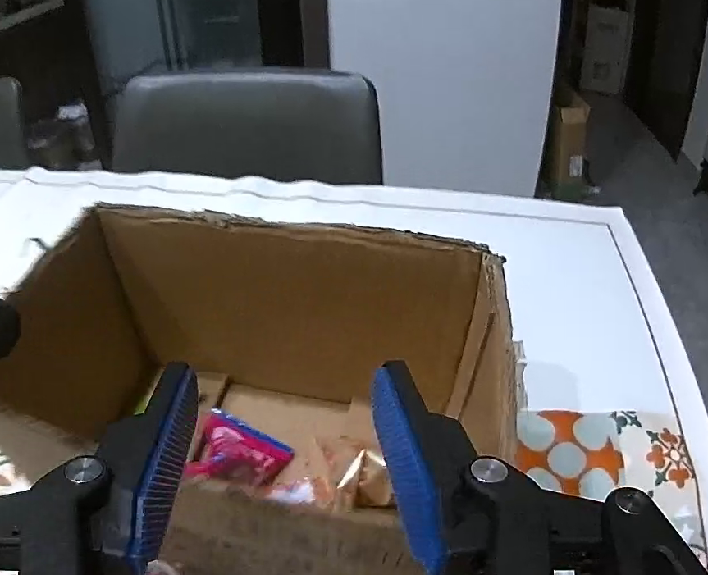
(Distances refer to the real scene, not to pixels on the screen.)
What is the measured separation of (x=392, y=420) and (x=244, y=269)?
189 millimetres

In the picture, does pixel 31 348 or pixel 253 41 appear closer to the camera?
pixel 31 348

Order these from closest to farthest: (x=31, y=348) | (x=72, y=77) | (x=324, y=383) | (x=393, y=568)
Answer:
(x=393, y=568), (x=31, y=348), (x=324, y=383), (x=72, y=77)

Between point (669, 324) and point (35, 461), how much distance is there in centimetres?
48.9

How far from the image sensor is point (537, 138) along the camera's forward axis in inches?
50.95

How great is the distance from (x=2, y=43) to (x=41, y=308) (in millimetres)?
2189

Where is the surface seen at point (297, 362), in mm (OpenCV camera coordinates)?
(-36, 48, 323)

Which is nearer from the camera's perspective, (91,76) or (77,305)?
(77,305)

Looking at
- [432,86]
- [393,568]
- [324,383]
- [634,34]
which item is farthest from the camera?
[634,34]

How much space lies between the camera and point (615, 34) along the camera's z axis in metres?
2.69

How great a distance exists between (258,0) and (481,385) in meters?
1.31

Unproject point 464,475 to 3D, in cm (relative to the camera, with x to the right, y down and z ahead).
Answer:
(2.0, 3.2, 8.2)

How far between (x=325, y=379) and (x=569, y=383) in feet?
0.63

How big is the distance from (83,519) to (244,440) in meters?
0.24

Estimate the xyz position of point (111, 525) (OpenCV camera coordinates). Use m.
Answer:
(-0.037, 0.039, 0.067)

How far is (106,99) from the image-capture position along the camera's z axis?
1.47 meters

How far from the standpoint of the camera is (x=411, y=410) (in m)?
0.10

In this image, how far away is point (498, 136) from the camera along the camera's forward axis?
4.298 ft

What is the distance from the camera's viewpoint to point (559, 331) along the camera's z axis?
409 mm

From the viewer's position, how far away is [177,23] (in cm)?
128.8

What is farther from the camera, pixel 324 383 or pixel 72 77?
pixel 72 77

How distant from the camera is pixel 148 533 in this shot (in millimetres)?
71

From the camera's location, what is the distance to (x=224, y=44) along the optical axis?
1.33 meters
